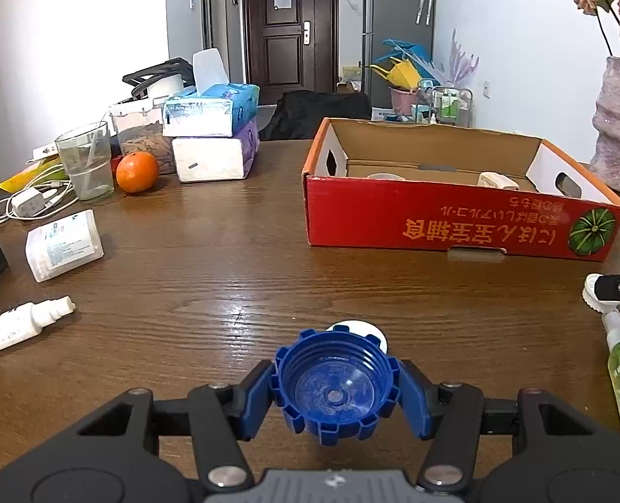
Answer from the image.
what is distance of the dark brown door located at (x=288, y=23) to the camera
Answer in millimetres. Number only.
3946

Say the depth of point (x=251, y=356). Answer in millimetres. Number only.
236

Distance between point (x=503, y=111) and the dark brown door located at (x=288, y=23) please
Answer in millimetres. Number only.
3490

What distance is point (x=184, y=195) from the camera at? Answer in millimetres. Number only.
462

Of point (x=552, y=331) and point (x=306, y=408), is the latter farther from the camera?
No

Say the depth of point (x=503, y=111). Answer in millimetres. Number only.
1472

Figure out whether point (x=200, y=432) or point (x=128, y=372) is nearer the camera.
point (x=200, y=432)

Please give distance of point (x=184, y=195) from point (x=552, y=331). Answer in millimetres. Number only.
439

